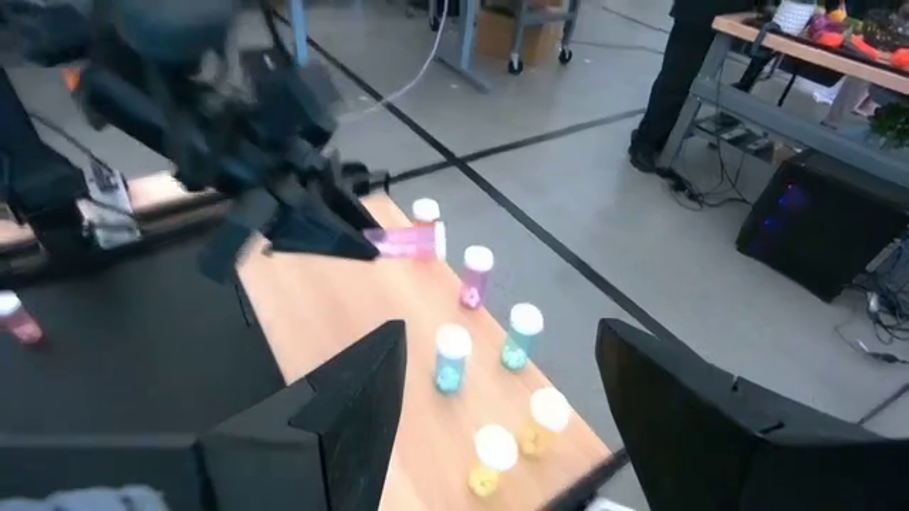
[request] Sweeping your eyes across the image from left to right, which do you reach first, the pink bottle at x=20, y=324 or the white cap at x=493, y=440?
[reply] the pink bottle
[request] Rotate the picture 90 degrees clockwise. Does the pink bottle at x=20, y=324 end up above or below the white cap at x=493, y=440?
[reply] above
